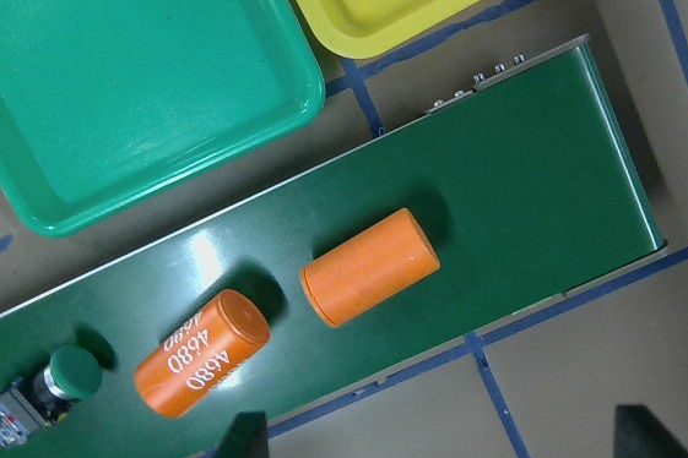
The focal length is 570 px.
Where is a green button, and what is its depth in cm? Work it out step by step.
Pixel: (75, 369)
Edge pixels: (55, 351), (96, 391)
Apparent size = √((96 - 55)² + (391 - 351)²) = 57 px
Actual size ≈ 3.9 cm
Depth = focal length × actual size / apparent size = 570 × 3.9 / 57 = 39.0 cm
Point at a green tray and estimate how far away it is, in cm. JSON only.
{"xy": [156, 59], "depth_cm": 42.6}
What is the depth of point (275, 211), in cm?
38.2
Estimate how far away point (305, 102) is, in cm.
41.0
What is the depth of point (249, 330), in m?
0.371
